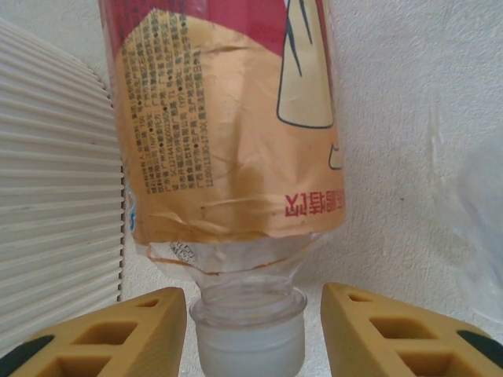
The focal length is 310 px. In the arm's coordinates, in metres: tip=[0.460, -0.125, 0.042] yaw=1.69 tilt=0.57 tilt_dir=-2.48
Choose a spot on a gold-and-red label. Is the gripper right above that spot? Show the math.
Gold-and-red label: at (228, 118)
Where the gripper would land: (250, 298)
Offset right in the picture ~ 0.008 m, ignoring height (the point only appears left of the landing spot because of the viewpoint)
Offset up in the picture ~ 0.046 m
Picture right, in the arm's axes = (cos(yaw), sin(yaw)) = (cos(1.69), sin(1.69)) = (-0.119, 0.993)
Picture up, in the arm's axes = (-sin(yaw), cos(yaw)) = (-0.993, -0.119)
Move = offset right * picture right + offset up * picture up = 0.008 * (-0.119, 0.993) + 0.046 * (-0.993, -0.119) = (-0.047, 0.002) m
New position = tip + move = (0.460, -0.125) + (-0.047, 0.002) = (0.413, -0.123) m
Length of the move = sqrt((-0.047)**2 + 0.002**2) = 0.047 m
Lined up (within 0.02 m)? 0.047 >= 0.02, so no
